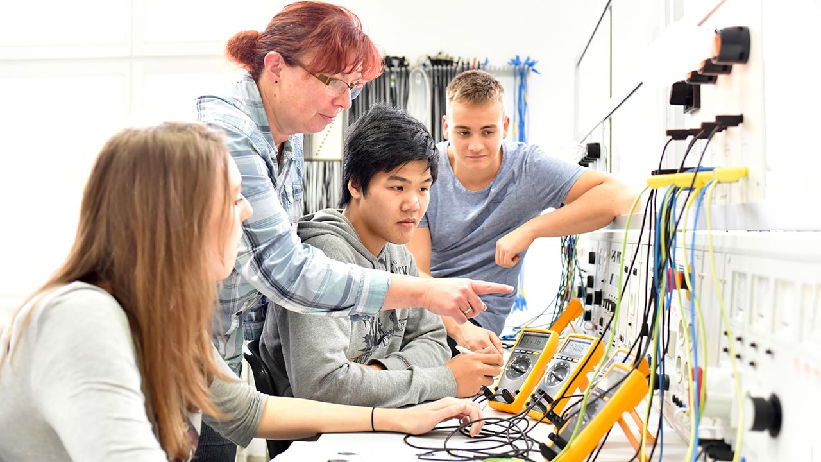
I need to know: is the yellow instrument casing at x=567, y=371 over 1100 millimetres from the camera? yes
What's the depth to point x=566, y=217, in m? It's 2.395 metres away.
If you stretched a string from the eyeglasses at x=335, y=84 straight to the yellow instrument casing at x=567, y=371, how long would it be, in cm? I'd say 67.3 centimetres.
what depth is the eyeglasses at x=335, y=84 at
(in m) 1.885 metres from the camera.
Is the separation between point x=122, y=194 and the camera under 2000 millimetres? yes
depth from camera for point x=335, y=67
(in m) The depth is 1.861 metres.
